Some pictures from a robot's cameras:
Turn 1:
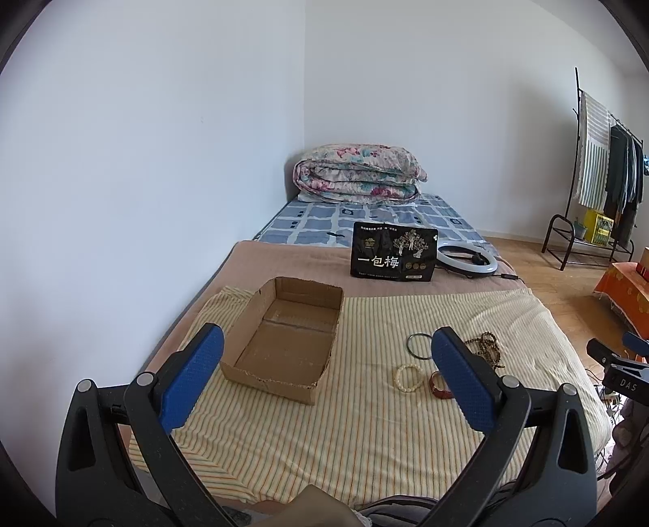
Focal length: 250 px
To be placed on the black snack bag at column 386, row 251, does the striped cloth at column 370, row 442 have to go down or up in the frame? Up
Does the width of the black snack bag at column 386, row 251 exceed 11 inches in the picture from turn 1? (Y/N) N
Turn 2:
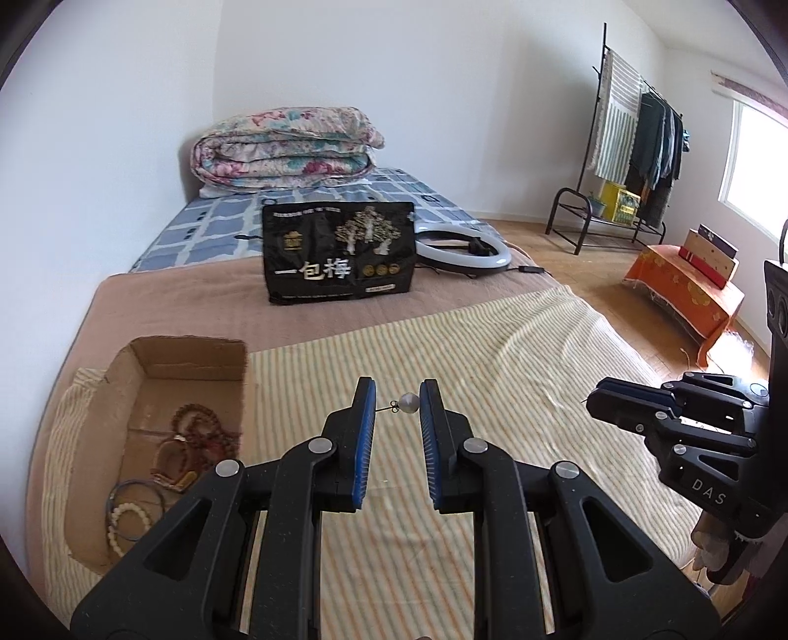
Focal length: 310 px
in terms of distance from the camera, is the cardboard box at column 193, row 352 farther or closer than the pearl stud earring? Farther
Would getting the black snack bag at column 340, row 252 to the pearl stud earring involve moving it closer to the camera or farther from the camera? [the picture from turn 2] Closer
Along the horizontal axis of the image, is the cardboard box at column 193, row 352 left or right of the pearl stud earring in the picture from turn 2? Left
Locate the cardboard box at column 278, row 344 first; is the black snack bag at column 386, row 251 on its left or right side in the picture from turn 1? Right
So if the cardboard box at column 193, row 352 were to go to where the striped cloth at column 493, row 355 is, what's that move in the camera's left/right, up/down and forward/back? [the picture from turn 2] 14.1 inches right; 0.6 inches down; 4.6 inches forward
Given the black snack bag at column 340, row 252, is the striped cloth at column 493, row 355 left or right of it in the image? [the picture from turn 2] Right
